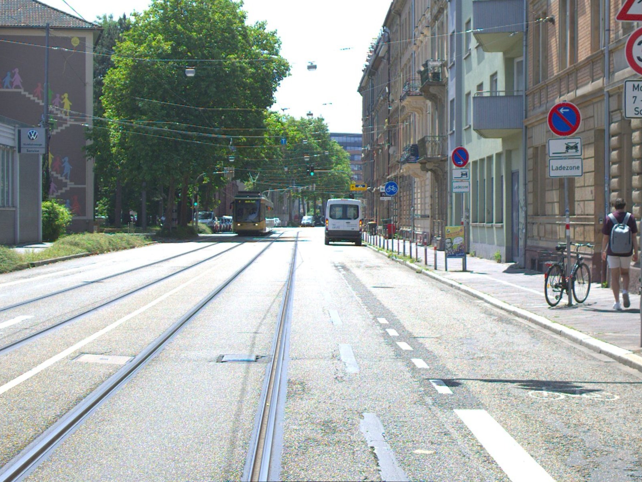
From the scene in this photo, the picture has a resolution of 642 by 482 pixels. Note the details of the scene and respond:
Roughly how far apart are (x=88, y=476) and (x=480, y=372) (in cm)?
654

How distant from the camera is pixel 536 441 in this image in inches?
389

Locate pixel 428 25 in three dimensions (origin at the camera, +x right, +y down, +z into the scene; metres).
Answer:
(5.95, -11.78, 75.86)

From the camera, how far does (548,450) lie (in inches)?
371

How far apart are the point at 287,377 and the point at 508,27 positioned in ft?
89.6

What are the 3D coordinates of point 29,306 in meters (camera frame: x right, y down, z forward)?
(-4.88, 1.09, 23.01)

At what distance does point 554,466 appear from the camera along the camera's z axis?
873cm

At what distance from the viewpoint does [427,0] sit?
249 feet

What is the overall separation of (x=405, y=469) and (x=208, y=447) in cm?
152

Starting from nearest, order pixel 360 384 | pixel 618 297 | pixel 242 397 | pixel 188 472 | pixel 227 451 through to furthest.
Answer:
pixel 188 472 < pixel 227 451 < pixel 242 397 < pixel 360 384 < pixel 618 297

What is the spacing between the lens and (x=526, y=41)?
4128 cm

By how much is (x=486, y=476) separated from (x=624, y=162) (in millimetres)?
20731

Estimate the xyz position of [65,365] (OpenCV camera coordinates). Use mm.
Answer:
(-2598, 1252, 13975)

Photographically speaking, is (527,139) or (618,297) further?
(527,139)

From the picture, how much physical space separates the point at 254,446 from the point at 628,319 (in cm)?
1190

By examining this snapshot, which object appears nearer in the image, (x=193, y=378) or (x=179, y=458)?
(x=179, y=458)

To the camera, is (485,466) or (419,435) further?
(419,435)

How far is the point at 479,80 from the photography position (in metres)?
53.6

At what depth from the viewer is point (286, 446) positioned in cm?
934

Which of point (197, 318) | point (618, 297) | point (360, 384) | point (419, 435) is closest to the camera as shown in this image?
point (419, 435)

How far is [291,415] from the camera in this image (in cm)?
1087

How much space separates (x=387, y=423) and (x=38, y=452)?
2.75 metres

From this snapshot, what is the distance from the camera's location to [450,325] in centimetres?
2006
